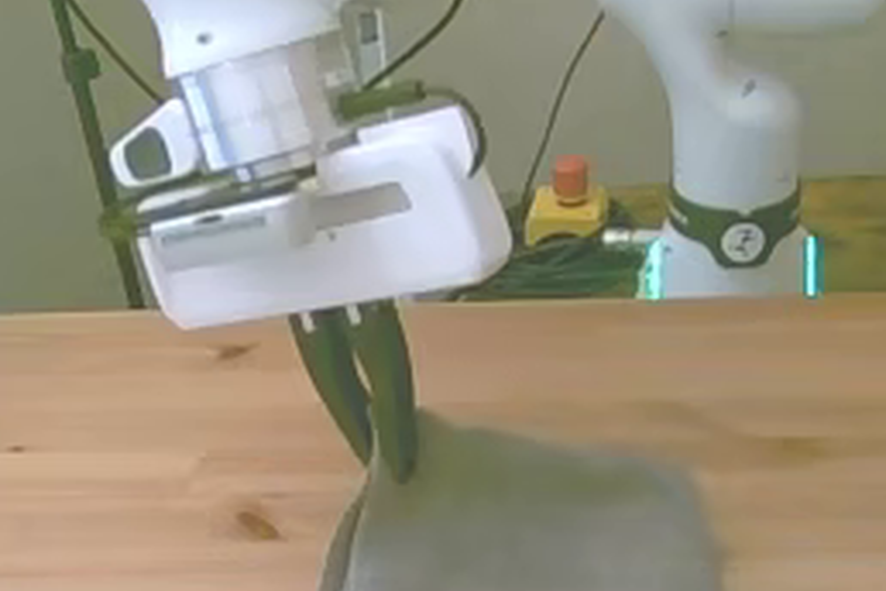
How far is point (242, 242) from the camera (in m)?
0.682
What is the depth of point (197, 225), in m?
0.693
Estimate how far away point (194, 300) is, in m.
0.710
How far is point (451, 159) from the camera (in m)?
0.622
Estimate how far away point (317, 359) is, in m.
0.700
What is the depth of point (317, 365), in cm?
70.2
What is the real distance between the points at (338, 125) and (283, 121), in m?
0.027
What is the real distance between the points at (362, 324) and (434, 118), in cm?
11.4
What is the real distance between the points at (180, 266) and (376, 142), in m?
0.145
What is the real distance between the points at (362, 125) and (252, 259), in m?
0.094
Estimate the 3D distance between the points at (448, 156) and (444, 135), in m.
0.011
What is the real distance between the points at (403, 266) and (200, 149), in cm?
10.9
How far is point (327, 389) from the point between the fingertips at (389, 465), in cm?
5.3
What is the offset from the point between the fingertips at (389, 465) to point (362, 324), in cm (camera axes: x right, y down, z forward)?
-0.9, -7.2, -4.4
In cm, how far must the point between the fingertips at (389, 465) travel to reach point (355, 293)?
10.4
